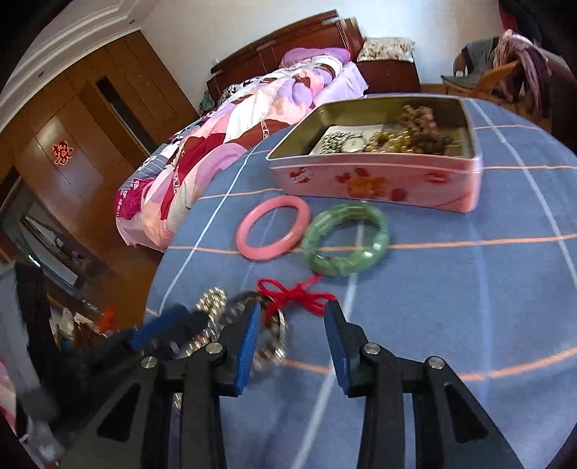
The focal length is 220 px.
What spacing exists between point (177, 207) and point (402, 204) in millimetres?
698

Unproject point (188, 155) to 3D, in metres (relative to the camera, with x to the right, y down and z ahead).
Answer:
(-0.412, -0.373, 0.768)

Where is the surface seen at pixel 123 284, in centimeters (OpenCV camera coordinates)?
(-165.8, 35.9, 171.5)

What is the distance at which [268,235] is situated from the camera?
0.208 metres

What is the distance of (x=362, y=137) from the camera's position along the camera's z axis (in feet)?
0.746

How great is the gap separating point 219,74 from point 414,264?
3.063m

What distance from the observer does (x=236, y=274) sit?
0.633 ft

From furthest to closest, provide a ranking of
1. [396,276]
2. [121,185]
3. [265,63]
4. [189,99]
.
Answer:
[189,99], [121,185], [265,63], [396,276]

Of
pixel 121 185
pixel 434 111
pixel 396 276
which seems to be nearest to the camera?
pixel 396 276

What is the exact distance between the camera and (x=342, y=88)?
1.098m

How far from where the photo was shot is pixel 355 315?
5.04 inches

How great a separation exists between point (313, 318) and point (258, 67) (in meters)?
2.643

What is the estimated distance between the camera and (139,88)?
192.2 centimetres

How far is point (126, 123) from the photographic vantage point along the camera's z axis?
1.923 meters

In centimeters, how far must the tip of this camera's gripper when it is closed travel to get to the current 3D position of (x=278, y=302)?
2.0

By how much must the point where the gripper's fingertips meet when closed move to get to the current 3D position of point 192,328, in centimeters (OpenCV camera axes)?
(-6.8, 1.7, 0.3)

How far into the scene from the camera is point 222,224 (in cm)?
24.9

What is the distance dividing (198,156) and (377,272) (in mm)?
846

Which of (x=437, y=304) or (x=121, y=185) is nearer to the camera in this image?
(x=437, y=304)

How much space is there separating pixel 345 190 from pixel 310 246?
65 mm

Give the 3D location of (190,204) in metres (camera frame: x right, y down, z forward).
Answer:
(-0.321, -0.142, 0.645)

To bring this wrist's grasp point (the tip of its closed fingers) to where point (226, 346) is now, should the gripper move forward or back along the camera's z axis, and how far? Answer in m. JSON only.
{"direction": "back", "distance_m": 0.051}

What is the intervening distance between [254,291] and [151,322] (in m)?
0.089

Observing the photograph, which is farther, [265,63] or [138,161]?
[138,161]

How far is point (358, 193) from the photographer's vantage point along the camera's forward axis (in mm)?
181

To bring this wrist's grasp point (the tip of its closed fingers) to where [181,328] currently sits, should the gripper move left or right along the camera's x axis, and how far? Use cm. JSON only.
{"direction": "left", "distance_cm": 7.2}

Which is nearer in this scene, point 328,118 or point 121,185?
point 328,118
